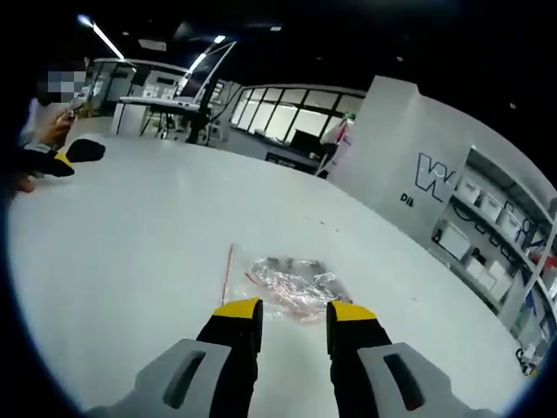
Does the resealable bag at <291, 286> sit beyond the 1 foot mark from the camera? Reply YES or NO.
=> NO
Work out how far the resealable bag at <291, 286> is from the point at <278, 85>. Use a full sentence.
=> A straight line from the resealable bag at <291, 286> to the point at <278, 85> would be 18.1 feet long.
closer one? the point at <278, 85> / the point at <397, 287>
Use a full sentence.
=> Of the point at <278, 85> and the point at <397, 287>, the shallower in depth is the point at <397, 287>.
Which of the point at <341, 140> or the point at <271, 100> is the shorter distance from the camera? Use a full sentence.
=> Comparing how far the point at <341, 140> and the point at <271, 100> are from the camera, the nearer is the point at <341, 140>.
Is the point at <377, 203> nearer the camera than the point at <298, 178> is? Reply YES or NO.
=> NO
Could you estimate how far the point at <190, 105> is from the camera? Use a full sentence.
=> Relative to the camera, the point at <190, 105> sits at a depth of 1.4 feet.
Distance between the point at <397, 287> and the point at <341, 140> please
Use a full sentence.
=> The point at <397, 287> and the point at <341, 140> sit about 8.0 feet from each other.
